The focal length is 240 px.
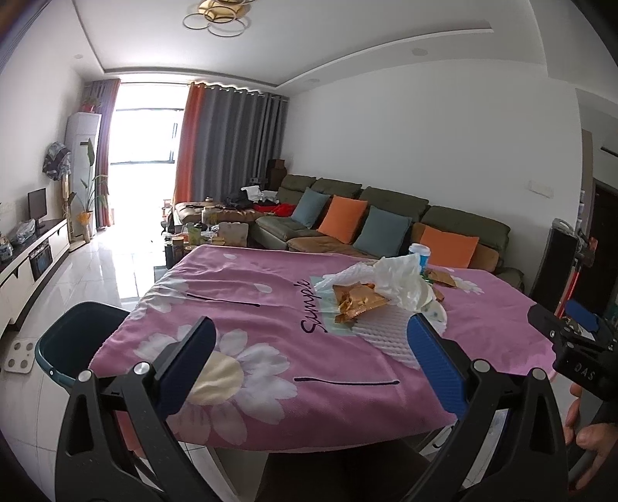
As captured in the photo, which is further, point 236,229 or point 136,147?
point 136,147

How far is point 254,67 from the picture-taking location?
2497 millimetres

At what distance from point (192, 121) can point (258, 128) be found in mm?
1129

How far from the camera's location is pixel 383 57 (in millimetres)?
1761

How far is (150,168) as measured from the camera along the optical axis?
9.988 feet

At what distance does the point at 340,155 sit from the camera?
268.5 cm

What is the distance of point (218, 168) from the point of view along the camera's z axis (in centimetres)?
343.1

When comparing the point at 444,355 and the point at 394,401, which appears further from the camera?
the point at 394,401

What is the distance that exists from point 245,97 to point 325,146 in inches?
68.71

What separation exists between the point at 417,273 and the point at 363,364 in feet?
0.472

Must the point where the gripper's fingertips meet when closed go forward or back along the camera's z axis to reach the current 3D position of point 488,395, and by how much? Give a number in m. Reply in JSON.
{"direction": "back", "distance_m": 0.085}

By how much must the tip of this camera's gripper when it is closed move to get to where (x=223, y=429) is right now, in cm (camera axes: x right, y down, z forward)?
(-7.2, 11.5, 1.4)

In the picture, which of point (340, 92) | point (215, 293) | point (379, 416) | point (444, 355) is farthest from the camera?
point (340, 92)

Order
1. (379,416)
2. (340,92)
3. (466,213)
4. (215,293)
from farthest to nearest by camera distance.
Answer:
(340,92), (466,213), (215,293), (379,416)

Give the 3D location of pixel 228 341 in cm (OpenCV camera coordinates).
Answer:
(-9.8, 11.0, 25.4)

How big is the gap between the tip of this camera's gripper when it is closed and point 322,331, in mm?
191

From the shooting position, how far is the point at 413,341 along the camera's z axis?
0.101 m

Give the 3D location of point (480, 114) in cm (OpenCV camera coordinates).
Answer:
(133.2, -105.9, 127.1)

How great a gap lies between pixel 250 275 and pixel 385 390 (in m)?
0.309

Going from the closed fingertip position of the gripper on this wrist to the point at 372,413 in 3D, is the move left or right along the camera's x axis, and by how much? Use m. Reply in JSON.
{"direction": "right", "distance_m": 0.059}

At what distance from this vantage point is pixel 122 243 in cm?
227.0

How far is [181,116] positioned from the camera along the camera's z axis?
2.965 m

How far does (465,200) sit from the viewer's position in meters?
1.524

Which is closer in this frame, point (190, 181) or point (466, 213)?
point (466, 213)

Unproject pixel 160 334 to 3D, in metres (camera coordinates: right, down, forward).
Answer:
(-0.179, 0.102, 0.228)

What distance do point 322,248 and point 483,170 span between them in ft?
4.615

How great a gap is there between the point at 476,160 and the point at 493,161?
14.9 centimetres
